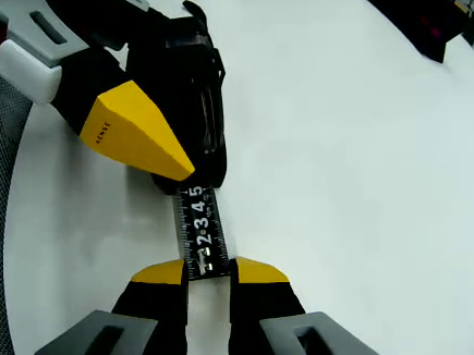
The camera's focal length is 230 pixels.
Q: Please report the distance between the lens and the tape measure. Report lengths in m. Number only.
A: 0.11
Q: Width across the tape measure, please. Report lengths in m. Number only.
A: 0.02
